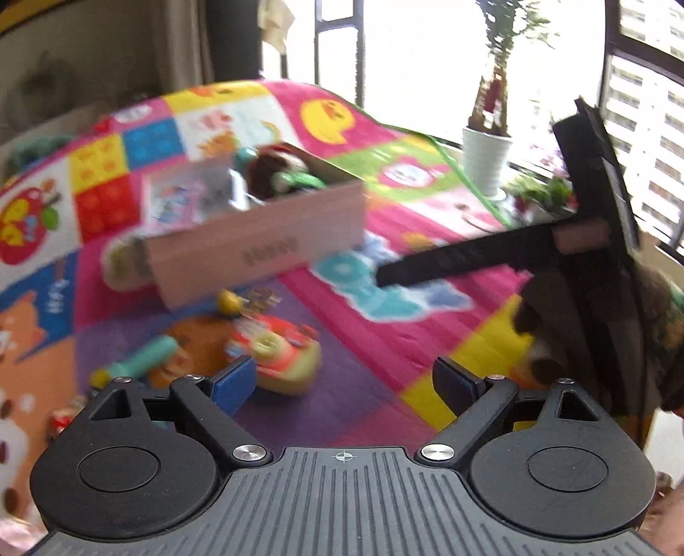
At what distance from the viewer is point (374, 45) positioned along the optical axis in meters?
2.155

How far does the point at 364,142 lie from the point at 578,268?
52.9cm

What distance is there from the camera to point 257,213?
238 millimetres

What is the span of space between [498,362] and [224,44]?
1.153 meters

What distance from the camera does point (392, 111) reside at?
240.6 centimetres

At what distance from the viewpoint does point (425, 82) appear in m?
2.051

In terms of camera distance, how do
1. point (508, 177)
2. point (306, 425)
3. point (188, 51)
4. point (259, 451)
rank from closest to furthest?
point (259, 451)
point (306, 425)
point (188, 51)
point (508, 177)

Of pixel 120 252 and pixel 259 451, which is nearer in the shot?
pixel 259 451

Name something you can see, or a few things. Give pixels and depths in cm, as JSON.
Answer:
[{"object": "red-orange toy", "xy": [274, 351], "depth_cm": 18.0}]

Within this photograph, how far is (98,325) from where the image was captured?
0.222m

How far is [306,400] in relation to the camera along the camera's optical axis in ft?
0.600

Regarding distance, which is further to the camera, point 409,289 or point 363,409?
point 409,289

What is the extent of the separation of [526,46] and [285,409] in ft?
6.272

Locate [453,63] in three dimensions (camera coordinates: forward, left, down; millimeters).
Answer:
(1793, -790, -1565)

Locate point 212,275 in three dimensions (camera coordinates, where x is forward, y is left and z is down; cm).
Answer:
(24.3, 10.5, -0.6)

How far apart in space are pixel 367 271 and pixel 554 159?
1.462 metres

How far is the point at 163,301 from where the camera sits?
0.249 m

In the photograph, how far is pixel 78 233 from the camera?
1.095 ft
